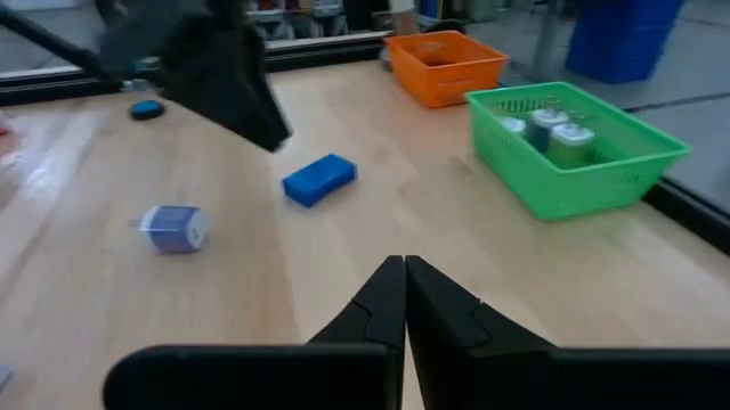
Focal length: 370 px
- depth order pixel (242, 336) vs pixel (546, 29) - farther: pixel (546, 29)
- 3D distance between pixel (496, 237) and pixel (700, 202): 6.2in
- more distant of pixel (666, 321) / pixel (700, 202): pixel (700, 202)
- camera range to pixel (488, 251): 10.7in
